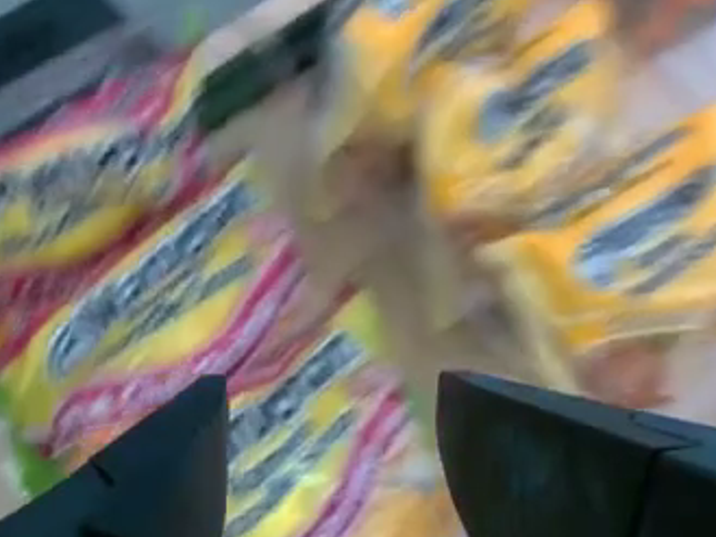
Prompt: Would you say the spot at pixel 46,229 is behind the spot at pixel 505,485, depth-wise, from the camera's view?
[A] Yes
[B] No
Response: A

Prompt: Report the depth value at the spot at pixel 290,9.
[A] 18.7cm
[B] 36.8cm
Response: B

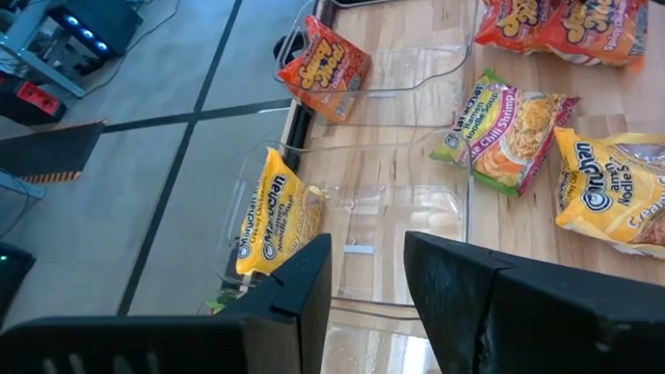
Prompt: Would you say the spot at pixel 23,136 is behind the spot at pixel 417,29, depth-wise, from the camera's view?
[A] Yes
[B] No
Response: A

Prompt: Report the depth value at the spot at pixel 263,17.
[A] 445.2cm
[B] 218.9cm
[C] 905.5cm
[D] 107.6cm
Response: B

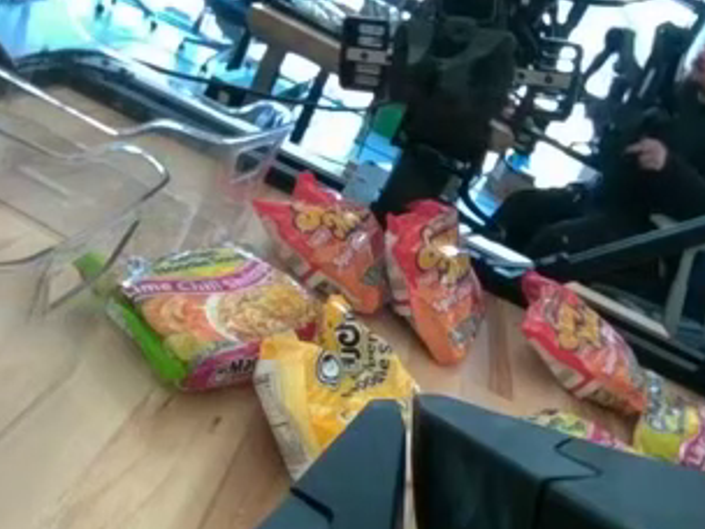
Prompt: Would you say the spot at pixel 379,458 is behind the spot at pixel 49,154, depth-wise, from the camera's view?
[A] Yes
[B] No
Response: B

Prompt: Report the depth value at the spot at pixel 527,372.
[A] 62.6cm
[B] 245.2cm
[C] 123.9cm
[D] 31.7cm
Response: A

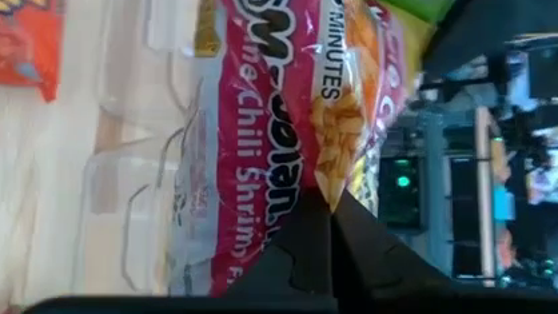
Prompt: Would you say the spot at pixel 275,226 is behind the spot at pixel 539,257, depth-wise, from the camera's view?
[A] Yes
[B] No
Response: B

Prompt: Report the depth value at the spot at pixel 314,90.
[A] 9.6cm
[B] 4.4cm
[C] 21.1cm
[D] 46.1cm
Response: A

